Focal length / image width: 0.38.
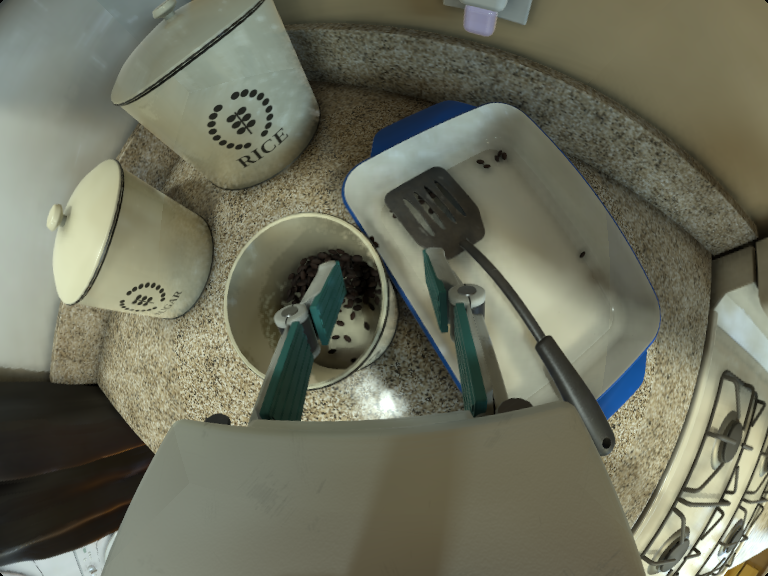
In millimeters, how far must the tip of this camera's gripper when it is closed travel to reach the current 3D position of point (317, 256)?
118

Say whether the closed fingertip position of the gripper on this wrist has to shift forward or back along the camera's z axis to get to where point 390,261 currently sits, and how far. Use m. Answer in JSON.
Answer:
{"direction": "forward", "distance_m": 0.084}

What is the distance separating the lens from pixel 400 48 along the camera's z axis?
0.823 feet

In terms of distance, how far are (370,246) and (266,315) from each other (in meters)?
0.129

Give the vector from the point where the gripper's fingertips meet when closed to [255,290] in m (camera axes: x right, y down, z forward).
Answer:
(-0.108, 0.004, 0.055)

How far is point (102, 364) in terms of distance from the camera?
318 mm

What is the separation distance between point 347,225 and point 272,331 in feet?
0.425

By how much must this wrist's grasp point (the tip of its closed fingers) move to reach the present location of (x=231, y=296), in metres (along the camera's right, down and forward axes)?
(-0.113, 0.009, 0.021)

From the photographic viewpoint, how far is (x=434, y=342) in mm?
214

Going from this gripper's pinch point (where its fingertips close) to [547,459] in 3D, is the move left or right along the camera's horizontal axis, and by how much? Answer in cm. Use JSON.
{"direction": "right", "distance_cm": 2.9}

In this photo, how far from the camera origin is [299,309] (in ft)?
0.435

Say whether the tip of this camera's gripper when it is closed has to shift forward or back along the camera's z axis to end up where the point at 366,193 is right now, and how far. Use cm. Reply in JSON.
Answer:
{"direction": "forward", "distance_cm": 10.8}

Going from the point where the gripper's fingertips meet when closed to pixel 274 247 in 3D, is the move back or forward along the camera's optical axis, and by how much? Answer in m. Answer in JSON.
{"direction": "forward", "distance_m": 0.048}

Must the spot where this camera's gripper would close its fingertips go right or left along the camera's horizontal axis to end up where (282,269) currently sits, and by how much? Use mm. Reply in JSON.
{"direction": "left", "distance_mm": 93}

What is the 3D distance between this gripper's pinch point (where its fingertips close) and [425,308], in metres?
0.103

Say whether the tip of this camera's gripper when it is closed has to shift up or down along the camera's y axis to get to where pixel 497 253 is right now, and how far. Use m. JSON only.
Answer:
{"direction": "up", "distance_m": 0.033}

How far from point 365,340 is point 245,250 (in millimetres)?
142

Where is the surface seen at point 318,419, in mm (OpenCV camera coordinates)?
(-67, 135, 271)

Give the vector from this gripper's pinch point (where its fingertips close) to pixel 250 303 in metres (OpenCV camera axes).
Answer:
(-0.109, 0.015, 0.048)

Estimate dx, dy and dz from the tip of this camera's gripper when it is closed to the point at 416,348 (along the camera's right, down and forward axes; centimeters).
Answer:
(3.2, 6.1, 10.1)
